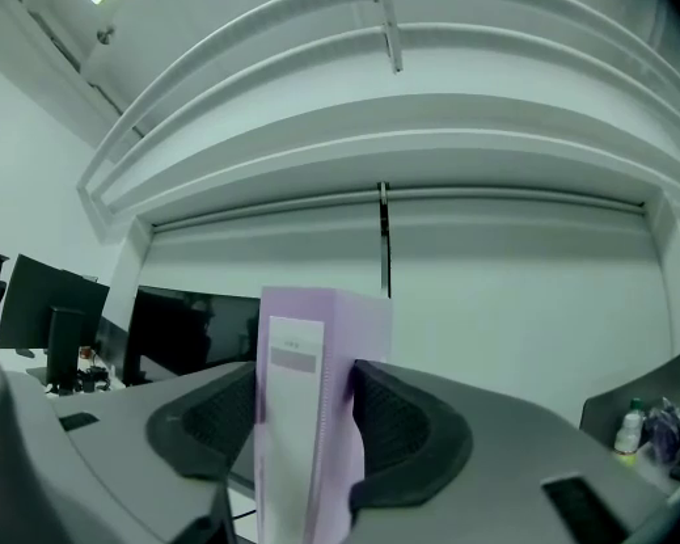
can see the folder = yes
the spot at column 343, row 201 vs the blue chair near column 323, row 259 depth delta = not in view
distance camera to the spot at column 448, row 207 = 0.76 m
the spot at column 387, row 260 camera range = 0.75 m
